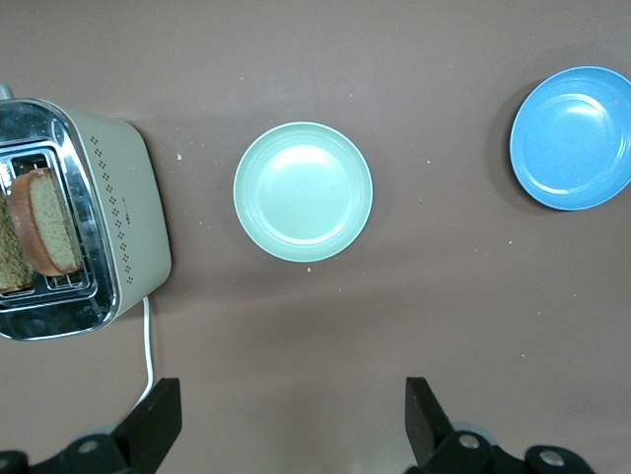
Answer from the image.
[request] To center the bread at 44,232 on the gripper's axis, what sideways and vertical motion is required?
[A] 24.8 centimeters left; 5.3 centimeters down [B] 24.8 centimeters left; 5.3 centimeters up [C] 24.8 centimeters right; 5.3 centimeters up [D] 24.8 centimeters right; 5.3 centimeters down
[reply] [B]
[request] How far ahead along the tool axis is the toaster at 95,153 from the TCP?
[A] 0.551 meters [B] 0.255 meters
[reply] [B]
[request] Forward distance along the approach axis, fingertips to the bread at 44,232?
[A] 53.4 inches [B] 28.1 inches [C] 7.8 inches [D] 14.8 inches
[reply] [C]
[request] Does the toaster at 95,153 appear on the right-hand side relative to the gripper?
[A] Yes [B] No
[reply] [B]
